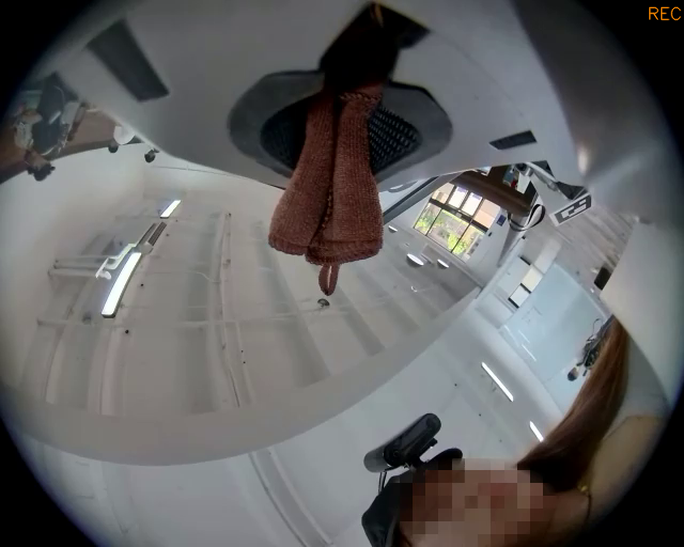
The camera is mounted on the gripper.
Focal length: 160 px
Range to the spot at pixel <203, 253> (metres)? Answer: 2.91
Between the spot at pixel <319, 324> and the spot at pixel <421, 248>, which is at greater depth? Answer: spot at pixel <421, 248>
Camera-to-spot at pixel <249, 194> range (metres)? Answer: 5.00
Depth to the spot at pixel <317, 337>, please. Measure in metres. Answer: 2.86
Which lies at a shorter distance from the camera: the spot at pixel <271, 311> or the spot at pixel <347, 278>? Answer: spot at pixel <271, 311>
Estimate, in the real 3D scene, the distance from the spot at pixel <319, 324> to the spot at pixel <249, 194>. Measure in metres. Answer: 5.08
